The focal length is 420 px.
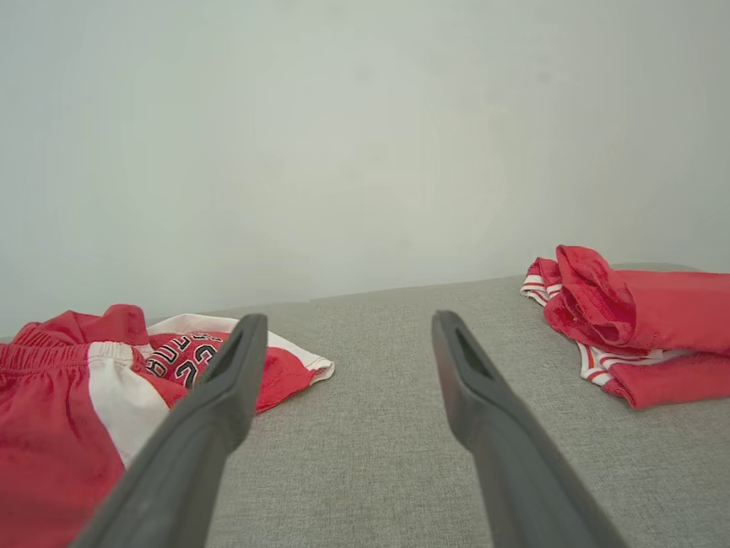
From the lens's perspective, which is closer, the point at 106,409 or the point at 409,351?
the point at 106,409

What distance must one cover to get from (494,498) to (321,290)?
60.2cm

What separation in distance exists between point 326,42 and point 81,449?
0.524m

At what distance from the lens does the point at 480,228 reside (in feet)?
2.029

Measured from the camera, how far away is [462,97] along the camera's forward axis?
564mm

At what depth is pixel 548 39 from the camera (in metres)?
0.538

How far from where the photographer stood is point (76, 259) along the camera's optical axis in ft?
2.171

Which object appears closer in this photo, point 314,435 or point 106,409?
point 106,409

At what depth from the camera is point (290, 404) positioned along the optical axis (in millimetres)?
289

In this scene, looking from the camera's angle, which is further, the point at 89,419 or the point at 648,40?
the point at 648,40

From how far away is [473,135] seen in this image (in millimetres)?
578

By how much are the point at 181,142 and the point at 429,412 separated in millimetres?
525

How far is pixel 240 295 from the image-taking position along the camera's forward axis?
2.200ft

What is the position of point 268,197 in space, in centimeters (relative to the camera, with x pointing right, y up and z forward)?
(-14.0, 11.2, 61.7)

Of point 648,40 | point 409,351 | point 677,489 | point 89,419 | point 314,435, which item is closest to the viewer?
point 677,489

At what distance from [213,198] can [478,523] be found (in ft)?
1.843

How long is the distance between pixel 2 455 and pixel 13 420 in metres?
0.019

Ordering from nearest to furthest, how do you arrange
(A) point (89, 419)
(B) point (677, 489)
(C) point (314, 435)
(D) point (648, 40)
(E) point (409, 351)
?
1. (B) point (677, 489)
2. (A) point (89, 419)
3. (C) point (314, 435)
4. (E) point (409, 351)
5. (D) point (648, 40)

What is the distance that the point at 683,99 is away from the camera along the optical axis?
1.811ft

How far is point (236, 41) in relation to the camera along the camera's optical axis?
55.4 cm

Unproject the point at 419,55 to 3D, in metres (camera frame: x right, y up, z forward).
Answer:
(0.069, 0.277, 0.550)

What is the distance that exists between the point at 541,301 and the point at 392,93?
34.4 cm

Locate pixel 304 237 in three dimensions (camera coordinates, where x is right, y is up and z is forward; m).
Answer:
(-0.092, 0.055, 0.635)
